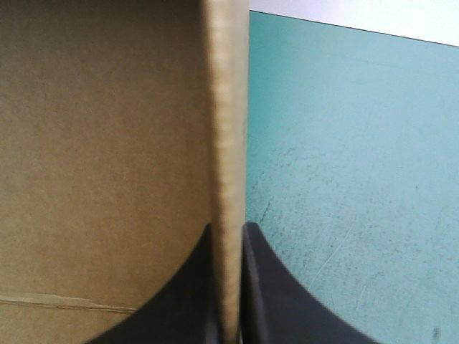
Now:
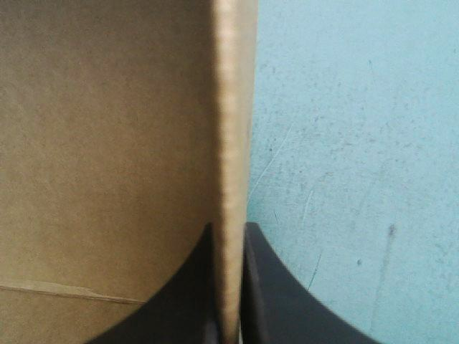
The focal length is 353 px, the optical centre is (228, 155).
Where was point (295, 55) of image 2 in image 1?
[355, 176]
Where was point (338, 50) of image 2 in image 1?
[389, 176]
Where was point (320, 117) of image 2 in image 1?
[373, 226]
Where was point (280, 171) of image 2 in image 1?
[338, 265]
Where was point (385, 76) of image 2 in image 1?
[429, 200]
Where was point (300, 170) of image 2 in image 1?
[355, 267]
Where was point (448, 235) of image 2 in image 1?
out of view
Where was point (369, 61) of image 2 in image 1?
[416, 187]
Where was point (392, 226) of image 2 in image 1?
[436, 330]
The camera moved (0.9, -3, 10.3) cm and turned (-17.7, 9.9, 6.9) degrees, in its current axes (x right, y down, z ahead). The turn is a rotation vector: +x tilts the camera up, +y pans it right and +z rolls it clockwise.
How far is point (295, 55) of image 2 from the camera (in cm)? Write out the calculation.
In image 1: (355, 176)
Lens distortion: small
With the camera's turn undone = (355, 176) rotated by (17.7, -9.9, -6.9) degrees = (287, 55)
Shift in x = 287 - 295 = -8 px, too small to triangulate
Estimated depth ≈ 31.5 cm
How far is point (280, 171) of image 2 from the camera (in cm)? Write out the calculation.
In image 1: (338, 265)
Lens distortion: small
With the camera's turn undone = (338, 265) rotated by (17.7, -9.9, -6.9) degrees = (276, 141)
Shift in y = 141 - 171 = -30 px
Pixels from centre = 141 - 155 = -14 px
Depth = (focal length × move down - pixels from centre × move ahead) / shift = (353 × (-3) - (-14) × 10.3) / (-30) = (-1059 - (-144.2)) / (-30) = -914.8 / (-30) = 30.5 cm
